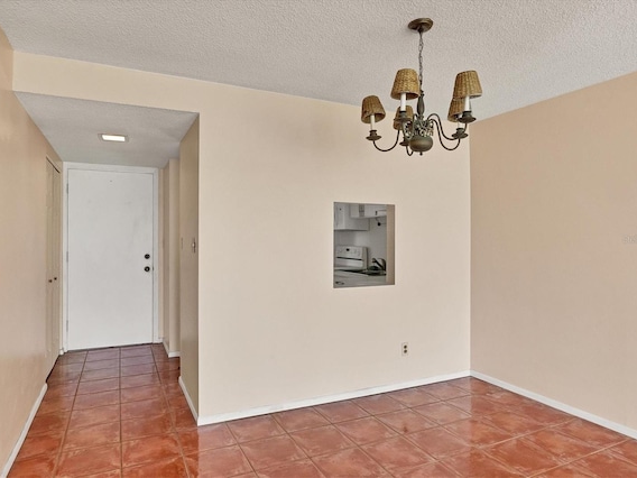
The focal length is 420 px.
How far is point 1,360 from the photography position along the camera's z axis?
214 cm

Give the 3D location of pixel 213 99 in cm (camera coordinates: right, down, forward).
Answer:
(-75, -99, 294)

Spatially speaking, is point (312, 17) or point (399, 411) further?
point (399, 411)

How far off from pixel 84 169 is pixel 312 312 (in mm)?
3338

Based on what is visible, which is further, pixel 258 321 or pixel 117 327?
pixel 117 327

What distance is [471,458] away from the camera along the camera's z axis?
253cm

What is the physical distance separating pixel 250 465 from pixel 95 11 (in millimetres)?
2554

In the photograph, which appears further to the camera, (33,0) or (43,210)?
(43,210)

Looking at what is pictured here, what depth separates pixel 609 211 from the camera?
9.76 feet

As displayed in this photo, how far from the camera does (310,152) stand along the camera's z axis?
3298 mm

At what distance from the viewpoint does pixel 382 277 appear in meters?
3.97

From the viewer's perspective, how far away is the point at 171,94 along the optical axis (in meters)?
2.81

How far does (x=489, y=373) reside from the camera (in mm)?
3892

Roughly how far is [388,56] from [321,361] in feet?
7.44

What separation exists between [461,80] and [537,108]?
183 centimetres

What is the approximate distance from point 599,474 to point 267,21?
306cm

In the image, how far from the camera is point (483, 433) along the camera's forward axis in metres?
2.85

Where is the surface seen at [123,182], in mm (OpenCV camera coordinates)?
(-2348, -683, 4951)

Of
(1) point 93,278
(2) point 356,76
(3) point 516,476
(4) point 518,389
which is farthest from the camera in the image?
(1) point 93,278

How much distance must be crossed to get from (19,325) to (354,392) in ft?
8.09

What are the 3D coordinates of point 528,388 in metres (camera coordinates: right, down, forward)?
(1.74, 1.24, 3.53)

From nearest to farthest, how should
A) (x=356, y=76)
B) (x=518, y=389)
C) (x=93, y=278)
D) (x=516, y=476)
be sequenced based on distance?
(x=516, y=476), (x=356, y=76), (x=518, y=389), (x=93, y=278)

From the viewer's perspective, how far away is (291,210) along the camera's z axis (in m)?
3.21
